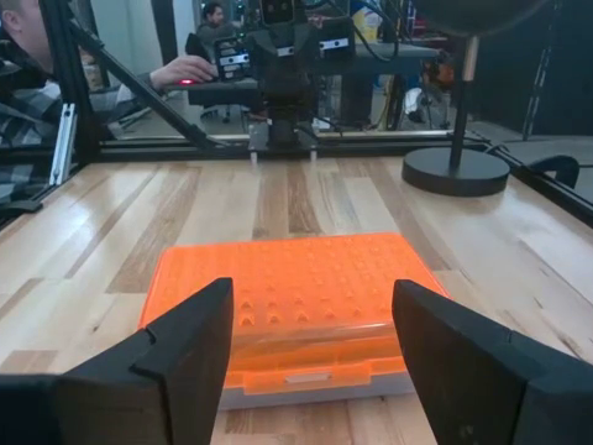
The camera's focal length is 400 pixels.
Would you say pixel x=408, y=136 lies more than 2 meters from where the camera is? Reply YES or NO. NO
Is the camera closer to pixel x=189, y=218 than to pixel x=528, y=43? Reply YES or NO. YES
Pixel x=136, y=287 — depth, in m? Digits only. 0.382
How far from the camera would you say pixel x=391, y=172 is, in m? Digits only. 0.663
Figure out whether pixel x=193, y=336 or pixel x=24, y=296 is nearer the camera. pixel x=193, y=336
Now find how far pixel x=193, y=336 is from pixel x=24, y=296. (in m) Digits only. 0.385
